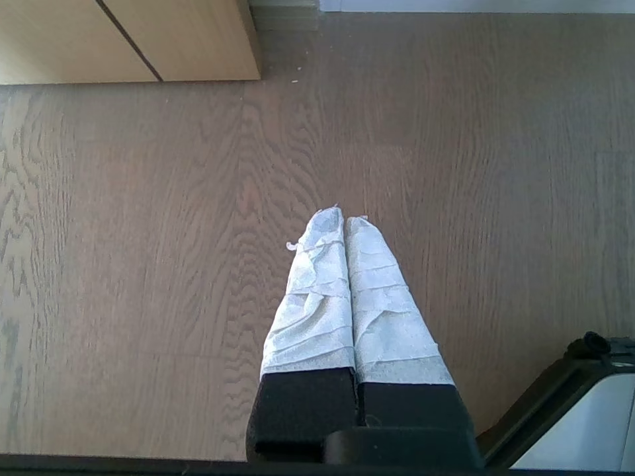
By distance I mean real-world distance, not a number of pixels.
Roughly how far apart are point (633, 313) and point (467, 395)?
0.264 metres

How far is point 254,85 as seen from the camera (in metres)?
0.678

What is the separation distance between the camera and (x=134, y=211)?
2.148 ft

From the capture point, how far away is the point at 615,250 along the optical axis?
63.8 cm

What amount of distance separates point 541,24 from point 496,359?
521 millimetres

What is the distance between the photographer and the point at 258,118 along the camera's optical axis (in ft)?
2.201

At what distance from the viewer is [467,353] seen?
0.619 m

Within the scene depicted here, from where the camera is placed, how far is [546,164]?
0.656 m

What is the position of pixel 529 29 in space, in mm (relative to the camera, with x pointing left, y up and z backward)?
(-330, 325, -686)

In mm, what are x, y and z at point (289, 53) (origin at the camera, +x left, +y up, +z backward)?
(45, 293, -685)

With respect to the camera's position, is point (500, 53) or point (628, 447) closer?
point (628, 447)

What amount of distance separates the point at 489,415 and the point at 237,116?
0.573 m

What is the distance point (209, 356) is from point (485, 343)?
0.398 metres

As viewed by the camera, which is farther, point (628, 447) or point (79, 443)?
point (79, 443)

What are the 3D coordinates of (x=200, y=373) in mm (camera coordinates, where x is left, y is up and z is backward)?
(170, -197, -619)

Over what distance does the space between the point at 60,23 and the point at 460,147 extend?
1.865 feet

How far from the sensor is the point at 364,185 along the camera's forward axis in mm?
654

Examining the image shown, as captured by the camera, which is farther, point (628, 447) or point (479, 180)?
point (479, 180)

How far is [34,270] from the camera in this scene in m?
0.644

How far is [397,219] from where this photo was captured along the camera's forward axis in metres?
0.647

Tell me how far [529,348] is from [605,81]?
421 mm
